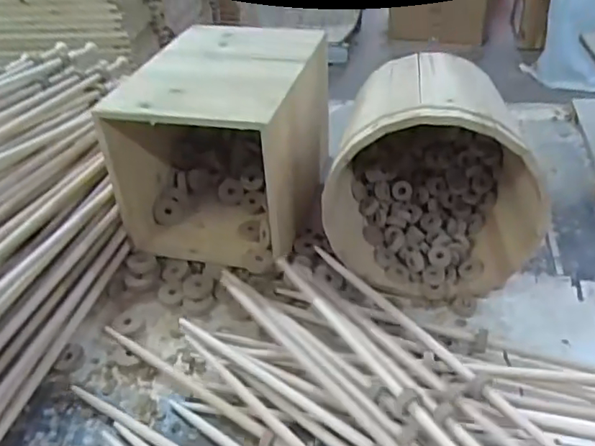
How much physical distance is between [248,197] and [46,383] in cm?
32.3

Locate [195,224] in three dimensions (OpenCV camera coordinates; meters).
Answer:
(-0.132, 0.002, 0.736)

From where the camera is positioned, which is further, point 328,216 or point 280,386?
point 328,216

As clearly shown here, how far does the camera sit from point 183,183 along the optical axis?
76.0 cm

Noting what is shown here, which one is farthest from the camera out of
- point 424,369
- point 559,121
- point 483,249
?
point 559,121

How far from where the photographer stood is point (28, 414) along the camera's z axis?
0.56 metres

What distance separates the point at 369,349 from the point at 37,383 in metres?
0.33

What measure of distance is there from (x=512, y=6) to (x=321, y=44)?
6.591ft

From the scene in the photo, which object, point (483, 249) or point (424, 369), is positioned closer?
point (424, 369)

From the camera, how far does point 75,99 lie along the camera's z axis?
810 mm

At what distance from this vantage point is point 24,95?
771mm

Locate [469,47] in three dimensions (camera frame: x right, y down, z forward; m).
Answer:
(0.754, -0.772, 2.474)

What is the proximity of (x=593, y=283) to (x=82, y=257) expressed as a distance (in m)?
0.59

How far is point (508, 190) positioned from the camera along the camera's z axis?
681 mm

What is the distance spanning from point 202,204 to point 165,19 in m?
0.70

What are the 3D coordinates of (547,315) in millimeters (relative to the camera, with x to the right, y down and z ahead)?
(275, 102, 620)

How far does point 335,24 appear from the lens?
235.1cm

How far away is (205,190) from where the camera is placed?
769 millimetres

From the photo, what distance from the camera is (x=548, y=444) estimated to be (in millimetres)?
466

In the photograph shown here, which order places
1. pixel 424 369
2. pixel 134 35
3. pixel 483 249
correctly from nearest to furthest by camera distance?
pixel 424 369 → pixel 483 249 → pixel 134 35

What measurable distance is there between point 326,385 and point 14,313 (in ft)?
1.06

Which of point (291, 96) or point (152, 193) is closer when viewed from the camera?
point (291, 96)

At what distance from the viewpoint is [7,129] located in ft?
2.36
